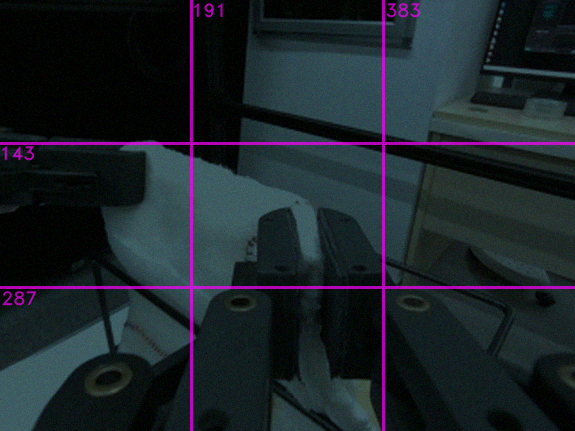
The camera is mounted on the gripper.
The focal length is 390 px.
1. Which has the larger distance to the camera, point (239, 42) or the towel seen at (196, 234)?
point (239, 42)
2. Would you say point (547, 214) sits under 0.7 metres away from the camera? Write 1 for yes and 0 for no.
0
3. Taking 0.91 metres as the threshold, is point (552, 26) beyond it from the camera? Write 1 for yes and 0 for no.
1
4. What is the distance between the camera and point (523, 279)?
about 1.57 metres
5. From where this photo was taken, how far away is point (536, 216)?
about 1.19 metres
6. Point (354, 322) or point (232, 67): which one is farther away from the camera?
point (232, 67)
